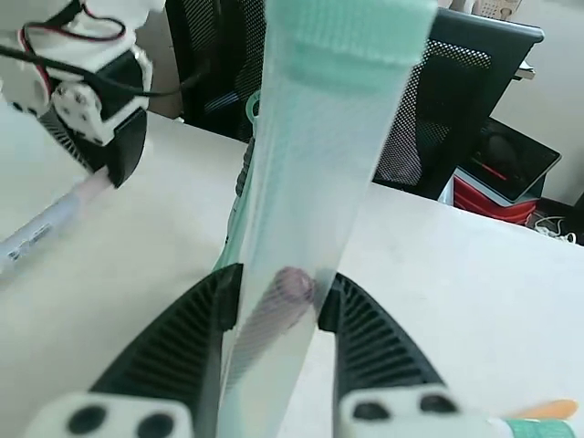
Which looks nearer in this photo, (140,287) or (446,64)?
(140,287)

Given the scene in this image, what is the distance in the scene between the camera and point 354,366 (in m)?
0.093

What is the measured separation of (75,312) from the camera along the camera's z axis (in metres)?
0.239

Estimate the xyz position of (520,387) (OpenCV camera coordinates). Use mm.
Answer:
(143, 109, 268)

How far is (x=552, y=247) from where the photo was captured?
40.8 cm

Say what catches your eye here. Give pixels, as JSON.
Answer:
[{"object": "pen", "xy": [49, 224]}, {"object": "pouch", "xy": [318, 138]}]

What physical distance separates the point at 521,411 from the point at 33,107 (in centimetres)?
33.2

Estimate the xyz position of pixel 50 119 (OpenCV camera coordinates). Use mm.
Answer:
(-136, -54, 224)

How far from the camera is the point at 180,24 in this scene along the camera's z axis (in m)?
0.608

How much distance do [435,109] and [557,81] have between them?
5.767ft

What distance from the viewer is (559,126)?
202.1 centimetres

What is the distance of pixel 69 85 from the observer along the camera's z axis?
204mm

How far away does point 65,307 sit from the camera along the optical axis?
0.788 feet

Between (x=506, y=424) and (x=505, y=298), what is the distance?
13.6cm

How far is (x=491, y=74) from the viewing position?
514 mm

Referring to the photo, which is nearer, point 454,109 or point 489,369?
point 489,369

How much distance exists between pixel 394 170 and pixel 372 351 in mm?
588

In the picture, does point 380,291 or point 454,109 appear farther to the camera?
point 454,109
